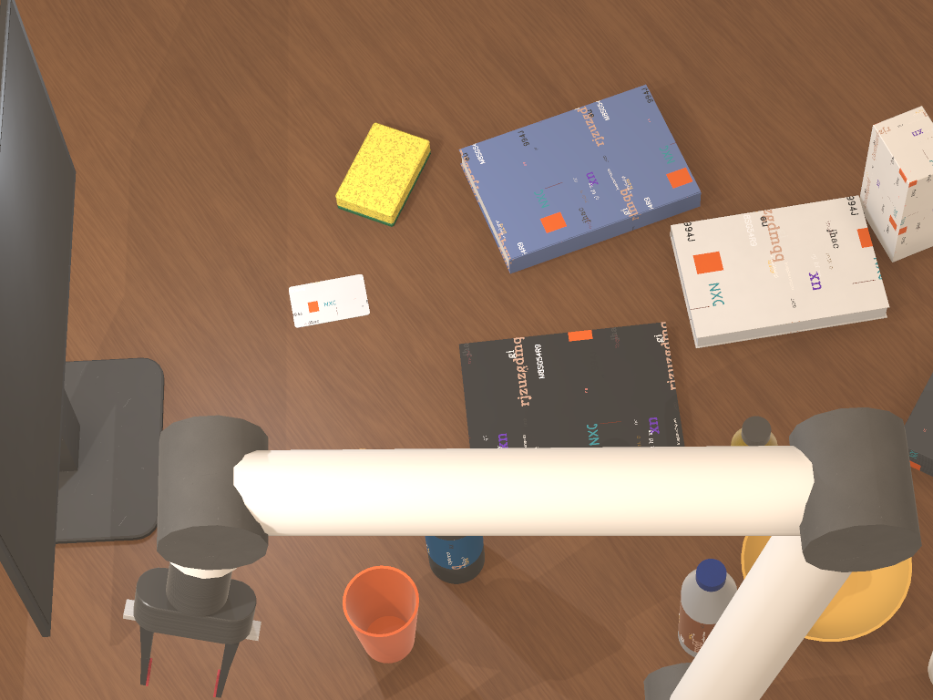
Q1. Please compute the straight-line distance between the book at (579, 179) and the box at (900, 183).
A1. 0.37 m

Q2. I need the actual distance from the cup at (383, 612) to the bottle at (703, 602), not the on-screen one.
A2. 0.35 m

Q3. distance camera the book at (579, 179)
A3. 2.74 m

